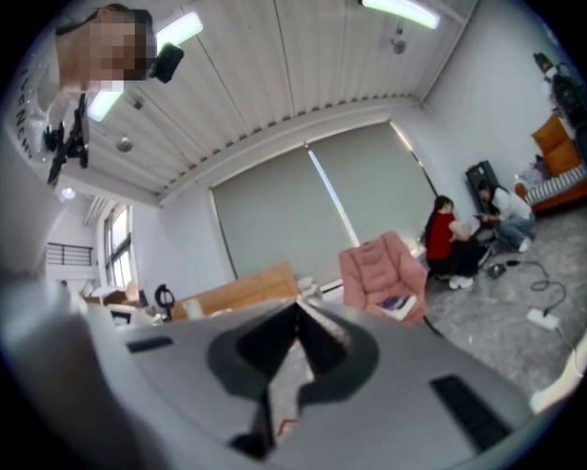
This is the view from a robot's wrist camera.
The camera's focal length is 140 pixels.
Of the two, the book at (400,302) and point (393,198), which one is farther back? Answer in JSON. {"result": "point (393,198)"}
what depth is point (195,298) at
Use meters. Answer in JSON. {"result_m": 1.63}
I want to know how far point (314,149) is from the camera. Use meters. Answer in JSON. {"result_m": 1.97}
Is point (301,138) further away from the camera than point (216,122)? Answer in JSON. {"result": true}
